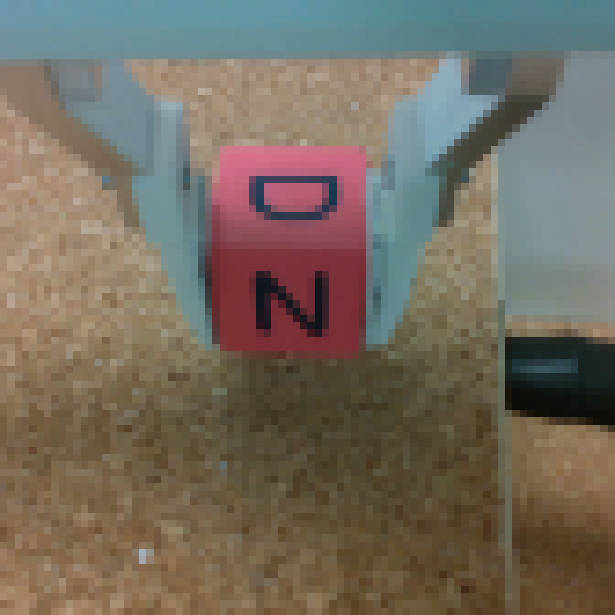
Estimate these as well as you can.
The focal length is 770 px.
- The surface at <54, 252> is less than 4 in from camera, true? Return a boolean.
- False
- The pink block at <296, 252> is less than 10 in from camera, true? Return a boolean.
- True
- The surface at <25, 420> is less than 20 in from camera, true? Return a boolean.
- True
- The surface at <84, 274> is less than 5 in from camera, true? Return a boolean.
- False
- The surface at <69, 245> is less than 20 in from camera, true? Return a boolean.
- True
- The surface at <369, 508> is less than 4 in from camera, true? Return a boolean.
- False
